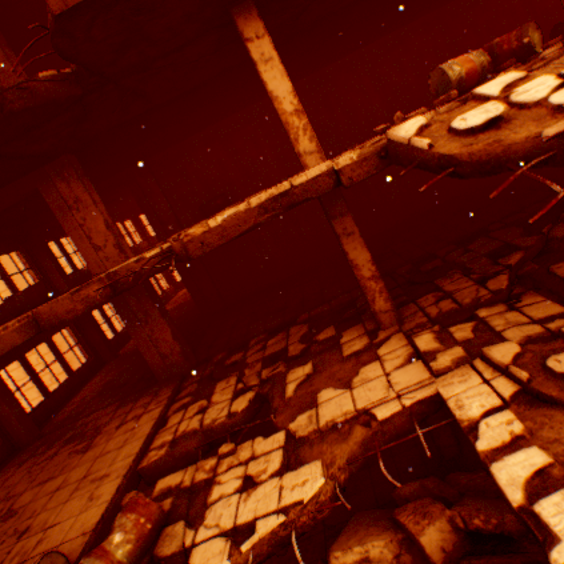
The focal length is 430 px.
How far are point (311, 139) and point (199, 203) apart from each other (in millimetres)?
8675

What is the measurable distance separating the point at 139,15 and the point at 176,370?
781cm

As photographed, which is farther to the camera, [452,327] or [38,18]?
[38,18]

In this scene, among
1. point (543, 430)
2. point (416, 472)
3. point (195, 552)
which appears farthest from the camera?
point (416, 472)

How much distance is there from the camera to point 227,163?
14.4m

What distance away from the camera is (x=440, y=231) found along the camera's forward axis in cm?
1125

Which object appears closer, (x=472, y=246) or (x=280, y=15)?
(x=280, y=15)

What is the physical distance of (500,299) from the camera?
22.6 feet

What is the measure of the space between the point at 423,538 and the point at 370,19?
36.2 ft

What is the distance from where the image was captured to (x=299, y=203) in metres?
5.16

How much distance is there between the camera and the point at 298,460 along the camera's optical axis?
5.61 m

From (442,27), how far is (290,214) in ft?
25.3

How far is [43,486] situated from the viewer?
8588mm

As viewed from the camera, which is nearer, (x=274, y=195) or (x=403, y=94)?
(x=274, y=195)

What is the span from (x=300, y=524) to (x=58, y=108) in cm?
695

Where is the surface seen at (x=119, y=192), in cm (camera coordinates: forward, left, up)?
(1843, 679, 381)

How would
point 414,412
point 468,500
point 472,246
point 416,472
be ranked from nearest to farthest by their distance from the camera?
point 414,412
point 468,500
point 416,472
point 472,246

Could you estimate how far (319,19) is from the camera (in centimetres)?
878

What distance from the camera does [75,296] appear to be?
6.85m

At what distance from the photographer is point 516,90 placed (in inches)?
158

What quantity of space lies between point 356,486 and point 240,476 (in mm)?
3951

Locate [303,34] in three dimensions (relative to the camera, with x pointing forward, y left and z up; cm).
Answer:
(904, -48, 537)

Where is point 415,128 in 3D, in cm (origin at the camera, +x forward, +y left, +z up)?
(437, -142, 163)
